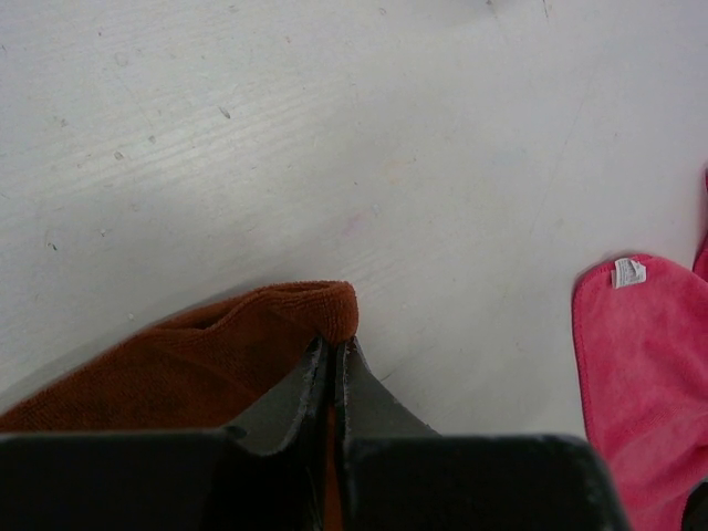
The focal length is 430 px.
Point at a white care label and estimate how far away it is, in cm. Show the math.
Pixel: (627, 273)
Edge pixels: (625, 258), (631, 285)
Size in pixels = sqrt((631 - 625)^2 + (285 - 258)^2) = 28 px
True size ≈ 2.0 cm
Distance from the camera = focal length * true size / size in pixels = 430 * 2.0 / 28 = 30.7 cm
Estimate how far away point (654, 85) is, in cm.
29.8
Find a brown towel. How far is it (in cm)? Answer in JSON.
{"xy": [197, 367], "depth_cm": 17.8}
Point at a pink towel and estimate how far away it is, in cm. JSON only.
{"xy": [639, 334], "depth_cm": 32.4}
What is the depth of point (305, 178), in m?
0.195
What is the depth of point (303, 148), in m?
0.192
